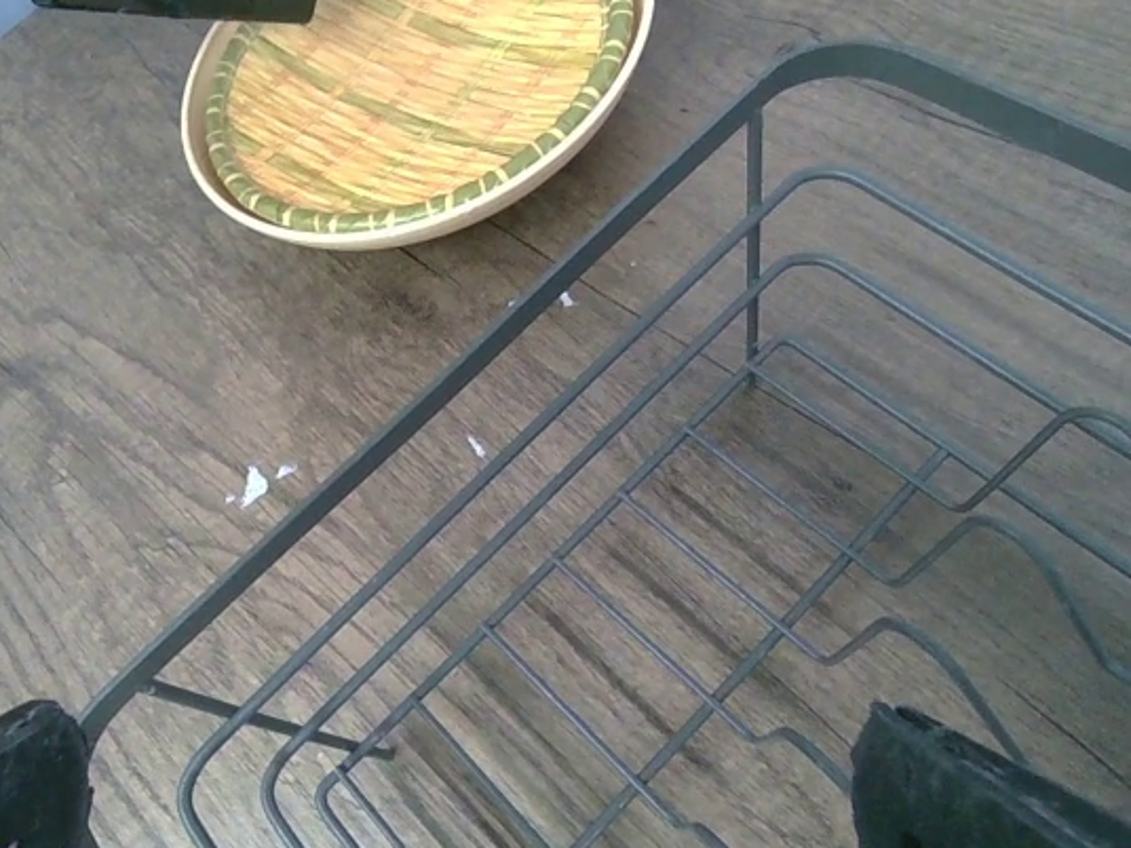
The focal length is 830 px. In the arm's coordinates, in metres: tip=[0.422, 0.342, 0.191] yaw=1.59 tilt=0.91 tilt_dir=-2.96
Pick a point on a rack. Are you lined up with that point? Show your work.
Rack: pixel (720, 416)
Where the gripper would land, going straight down: (582, 821)
Gap right in the picture ≈ 0.055 m
Gap up in the picture ≈ 0.129 m
Picture right, in the arm's axes = (cos(yaw), sin(yaw)) = (cos(1.59), sin(1.59)) = (-0.019, 1.000)
Picture up, in the arm's axes = (-sin(yaw), cos(yaw)) = (-1.000, -0.019)
Move = gap right × picture right + gap up × picture up = 0.055 × (-0.019, 1.000) + 0.129 × (-1.000, -0.019) = (-0.130, 0.053) m
Goal = tip + move = (0.422, 0.342) + (-0.130, 0.053) = (0.292, 0.395) m
Length of the move = √((-0.130)² + 0.053²) = 0.140 m
Lined up (within 0.02 m)? 0.140 ≥ 0.02, so no
